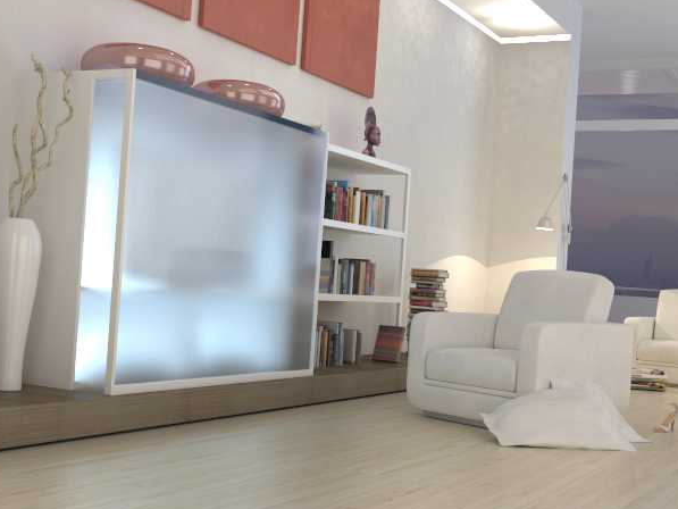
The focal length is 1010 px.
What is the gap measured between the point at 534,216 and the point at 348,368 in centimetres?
395

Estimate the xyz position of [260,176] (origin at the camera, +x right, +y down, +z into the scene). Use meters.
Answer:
(-0.40, -0.40, 5.21)

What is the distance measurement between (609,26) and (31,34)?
24.1 ft

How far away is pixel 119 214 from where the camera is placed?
14.2 ft

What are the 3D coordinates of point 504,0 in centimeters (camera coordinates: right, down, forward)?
(144, -220, 871)

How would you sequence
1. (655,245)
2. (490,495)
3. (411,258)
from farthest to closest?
(655,245)
(411,258)
(490,495)

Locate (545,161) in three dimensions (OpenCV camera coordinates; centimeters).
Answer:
(200, -90, 969)

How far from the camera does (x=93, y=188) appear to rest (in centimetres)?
442

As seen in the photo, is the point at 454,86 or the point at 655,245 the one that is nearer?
the point at 454,86

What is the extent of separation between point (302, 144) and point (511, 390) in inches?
68.8

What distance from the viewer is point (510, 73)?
992 centimetres

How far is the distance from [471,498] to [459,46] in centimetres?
632

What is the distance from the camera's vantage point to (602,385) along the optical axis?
17.3 ft

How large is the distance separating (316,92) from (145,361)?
3017mm

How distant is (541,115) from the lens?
9.74 meters

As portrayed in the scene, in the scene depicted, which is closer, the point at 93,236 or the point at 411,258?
the point at 93,236

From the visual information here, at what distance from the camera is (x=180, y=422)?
467 centimetres

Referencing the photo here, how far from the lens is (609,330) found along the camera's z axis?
17.4 ft

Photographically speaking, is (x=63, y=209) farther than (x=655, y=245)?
No

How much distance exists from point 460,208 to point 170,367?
5.09 meters

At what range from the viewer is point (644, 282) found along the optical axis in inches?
654

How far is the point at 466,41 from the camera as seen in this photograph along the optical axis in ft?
30.3

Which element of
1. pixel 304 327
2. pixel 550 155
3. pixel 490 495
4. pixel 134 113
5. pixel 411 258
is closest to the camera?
pixel 490 495
